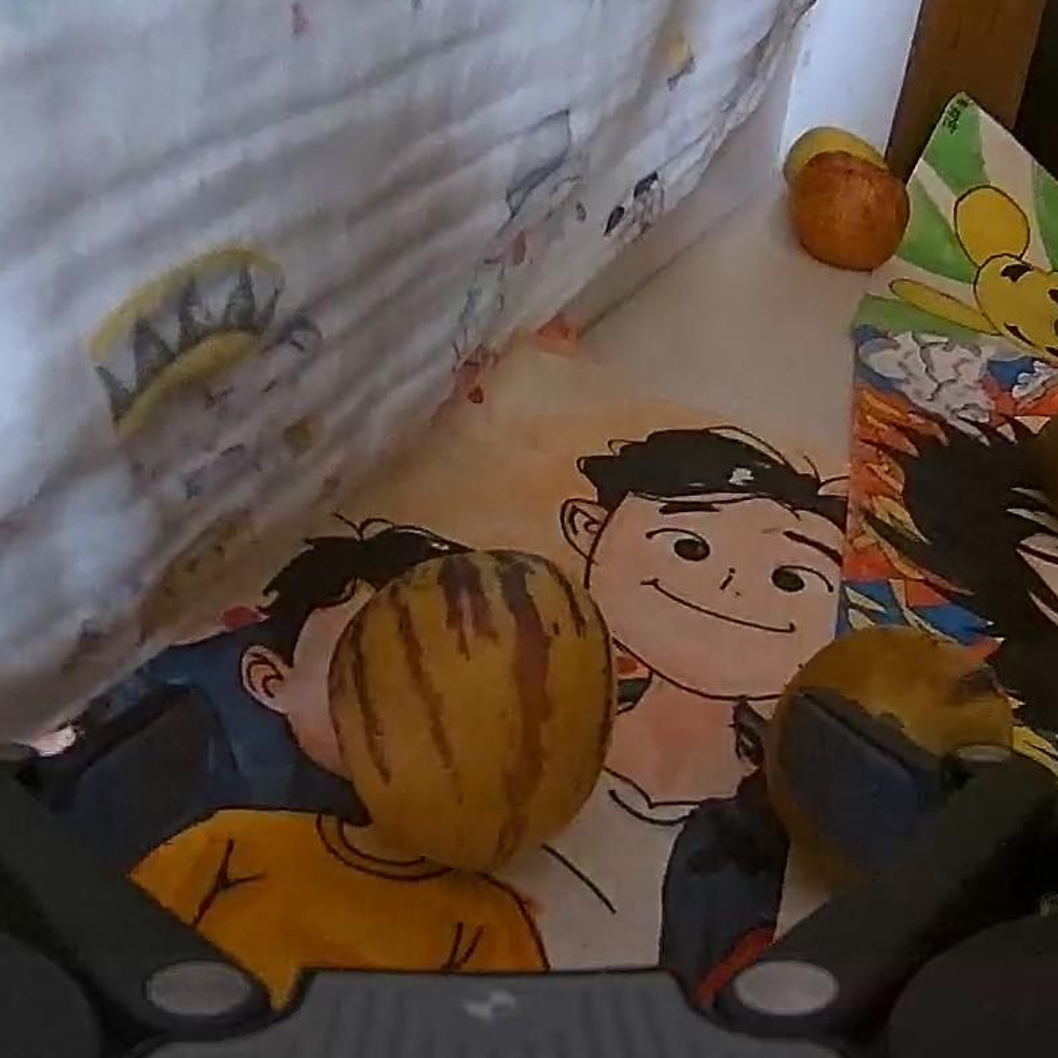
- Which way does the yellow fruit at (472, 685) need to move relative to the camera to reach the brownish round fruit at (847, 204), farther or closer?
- Farther
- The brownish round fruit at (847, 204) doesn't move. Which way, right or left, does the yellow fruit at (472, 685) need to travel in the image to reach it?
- Right
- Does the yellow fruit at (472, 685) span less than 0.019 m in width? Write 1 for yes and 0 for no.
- 0
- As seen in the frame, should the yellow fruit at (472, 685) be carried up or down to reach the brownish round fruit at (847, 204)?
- Up
